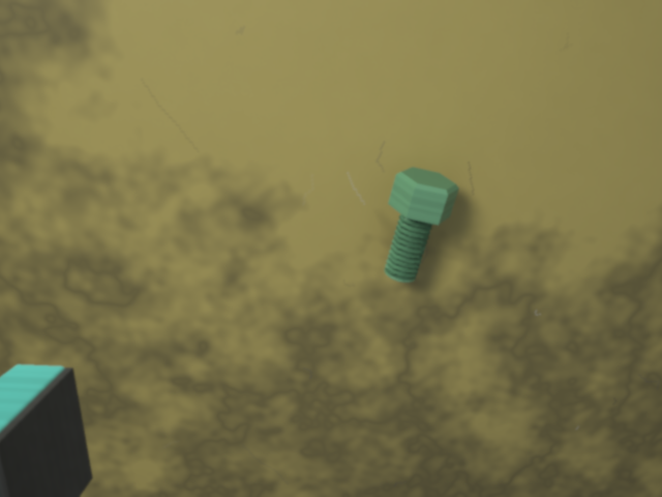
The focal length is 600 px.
(1) Camera-to-bolt near <418, 211> range? Answer in millimetres. Digits only.
Solution: 192
(2) Estimate the camera's range to the point at <342, 100>. Answer in millimetres. Digits only.
Solution: 196
(3) how much behind the point at <52, 183> is the point at <457, 400>
Answer in millimetres. Digits only.
Solution: 39
(4) Camera distance of the point at <535, 475>? Answer in millimetres. Digits only.
Solution: 268
(5) Depth to the point at <132, 492>, please. Answer in millimetres. Digits only.
Solution: 275
(6) Distance of the point at <121, 188> from the lens? Answer in millimetres. Digits only.
Solution: 211
